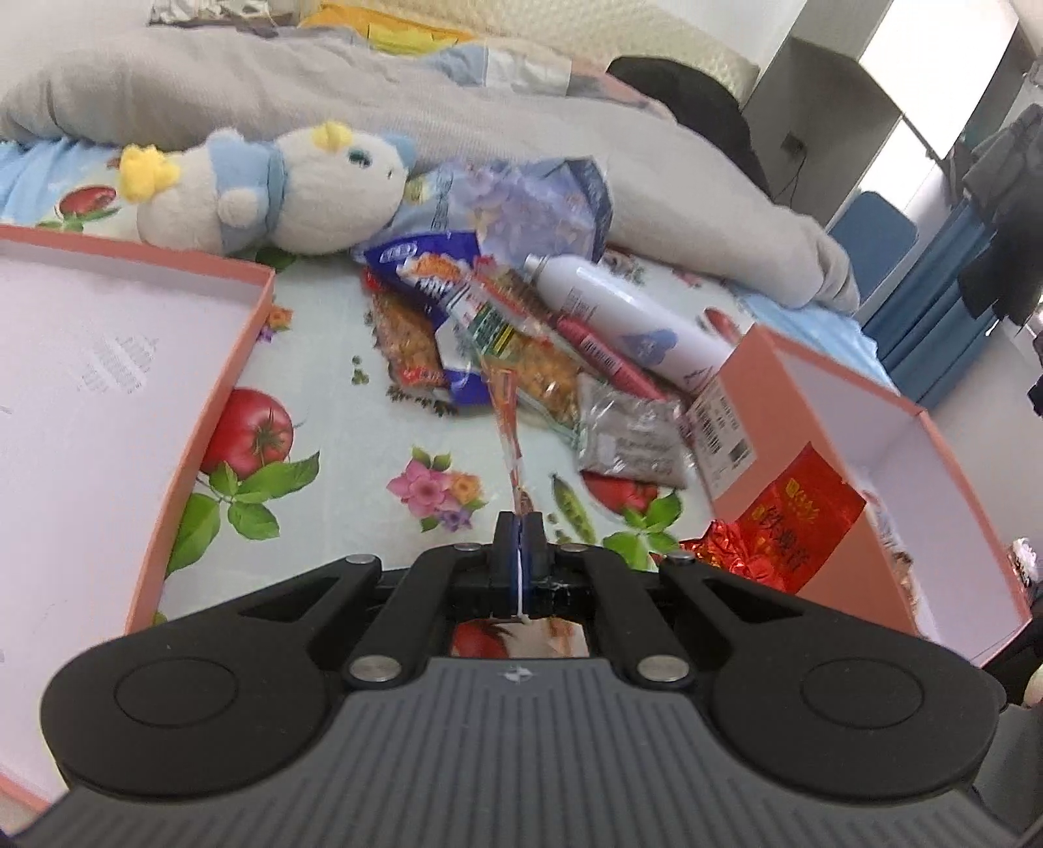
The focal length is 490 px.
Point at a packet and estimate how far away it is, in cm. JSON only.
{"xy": [628, 437], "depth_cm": 35.1}
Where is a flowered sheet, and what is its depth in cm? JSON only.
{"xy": [356, 466], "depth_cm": 26.9}
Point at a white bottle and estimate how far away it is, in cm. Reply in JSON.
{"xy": [671, 346], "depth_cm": 42.8}
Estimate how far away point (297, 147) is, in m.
0.316
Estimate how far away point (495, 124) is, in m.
0.575
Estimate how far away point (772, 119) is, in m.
1.714
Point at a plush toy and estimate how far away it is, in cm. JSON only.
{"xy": [317, 190], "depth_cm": 31.6}
